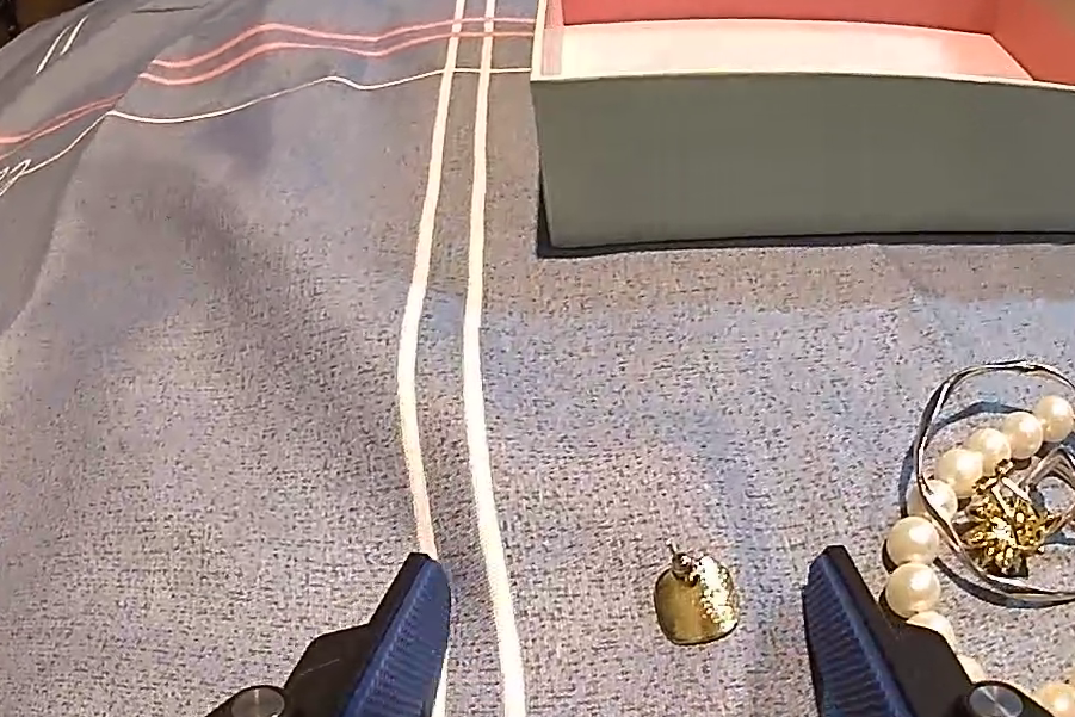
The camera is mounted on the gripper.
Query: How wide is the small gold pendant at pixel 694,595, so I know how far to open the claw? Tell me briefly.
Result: I'd estimate 1.4 cm.
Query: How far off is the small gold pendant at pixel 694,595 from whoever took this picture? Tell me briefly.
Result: 11.7 cm from the camera.
